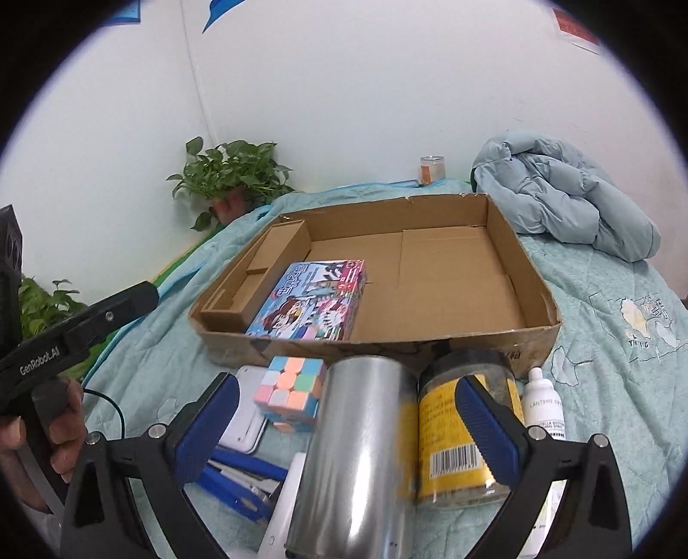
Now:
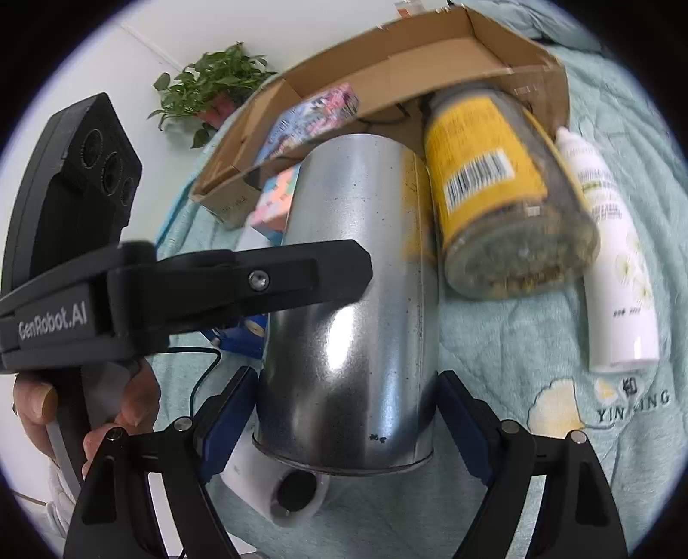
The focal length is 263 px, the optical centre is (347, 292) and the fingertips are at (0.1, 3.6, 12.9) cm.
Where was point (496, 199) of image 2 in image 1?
[464, 484]
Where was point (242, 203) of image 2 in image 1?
[238, 354]
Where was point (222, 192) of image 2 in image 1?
[224, 338]
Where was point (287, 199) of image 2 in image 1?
[295, 395]
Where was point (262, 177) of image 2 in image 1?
[270, 349]
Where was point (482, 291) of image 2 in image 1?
[440, 507]
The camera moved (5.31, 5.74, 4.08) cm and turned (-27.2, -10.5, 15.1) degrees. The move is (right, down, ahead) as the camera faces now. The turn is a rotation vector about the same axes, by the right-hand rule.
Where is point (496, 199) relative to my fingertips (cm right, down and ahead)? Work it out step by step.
In image 1: (464, 484)
Lens distortion: too large to triangulate
Depth by eye ~ 8.3 cm
Right of the camera ~ 5.6 cm
Down from the camera ~ -3.5 cm
Offset = (right, down, depth) - fingertips = (5.6, -3.5, 8.3) - (0.1, 3.6, 12.9) = (5.5, -7.1, -4.6) cm
Would closing now pinch that exact spot? no
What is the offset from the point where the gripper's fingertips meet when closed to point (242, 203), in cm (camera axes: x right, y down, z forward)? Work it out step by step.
In image 1: (238, 354)
Lens distortion: too large to triangulate
Depth by eye ~ 26.9 cm
Right of the camera ~ -11.9 cm
Down from the camera ~ -10.1 cm
Offset = (right, down, depth) - fingertips = (-11.9, -10.1, 26.9) - (0.1, 3.6, 12.9) = (-12.0, -13.7, 14.0) cm
Would closing now pinch that exact spot? no
